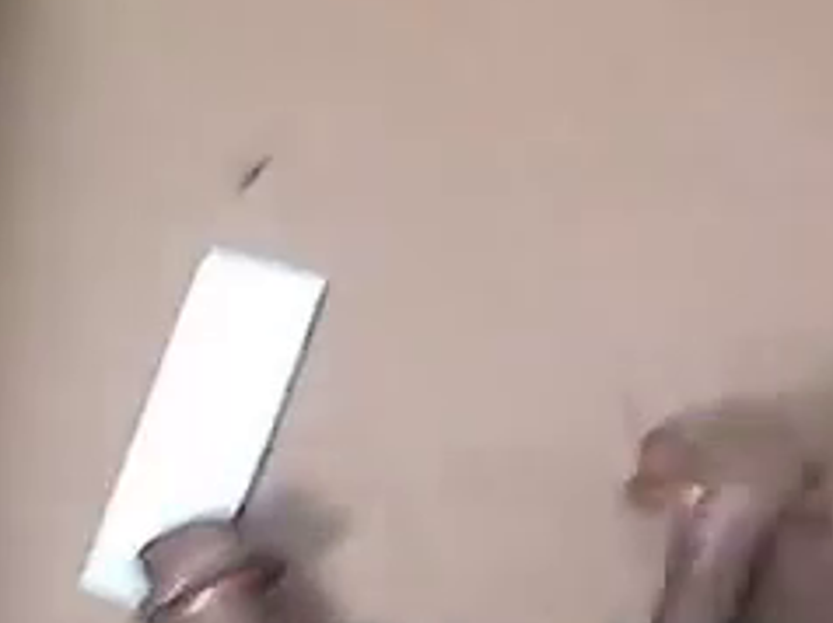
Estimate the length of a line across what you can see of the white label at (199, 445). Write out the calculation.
Real span: about 5.1 cm
Endpoints: (136, 615), (269, 261)
Apparent span = sqrt((269 - 136)^2 + (615 - 261)^2) = 378 px
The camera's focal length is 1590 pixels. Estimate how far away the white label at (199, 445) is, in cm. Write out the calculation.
Depth = focal length * real span / apparent span = 1590 * 5.1 / 378 = 21.5 cm
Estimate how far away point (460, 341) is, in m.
0.216
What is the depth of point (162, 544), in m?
0.208
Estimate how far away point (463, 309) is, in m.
0.217
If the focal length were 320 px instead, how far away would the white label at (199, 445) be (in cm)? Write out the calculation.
Depth = focal length * real span / apparent span = 320 * 5.1 / 378 = 4.3 cm
